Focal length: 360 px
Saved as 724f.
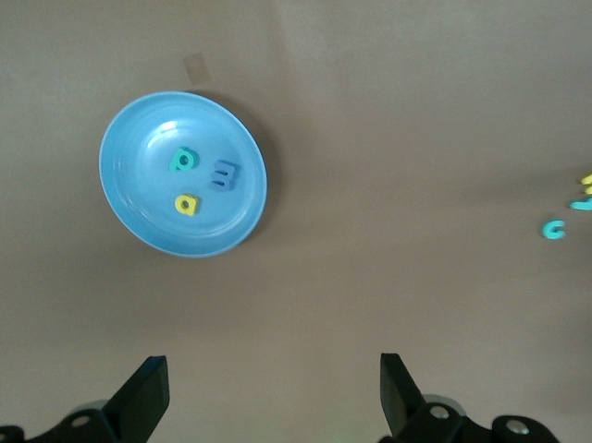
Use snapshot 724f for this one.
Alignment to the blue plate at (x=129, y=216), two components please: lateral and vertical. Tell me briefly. Shift 0.201 metres to the left and 0.049 metres up.
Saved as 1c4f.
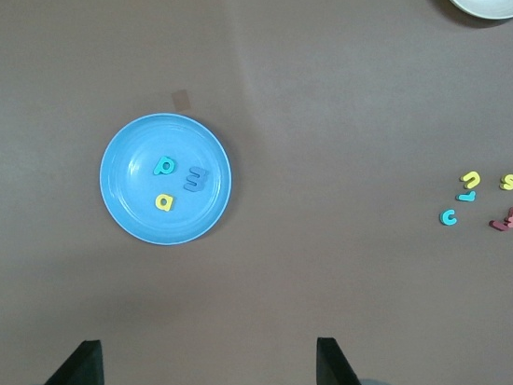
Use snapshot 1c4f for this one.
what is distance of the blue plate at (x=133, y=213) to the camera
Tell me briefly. I'd estimate 0.566 metres.
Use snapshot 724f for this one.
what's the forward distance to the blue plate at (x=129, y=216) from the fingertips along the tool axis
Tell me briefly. Looks like 0.286 metres.
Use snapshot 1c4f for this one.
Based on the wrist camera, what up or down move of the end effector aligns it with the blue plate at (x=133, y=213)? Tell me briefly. Target offset 0.019 metres up.
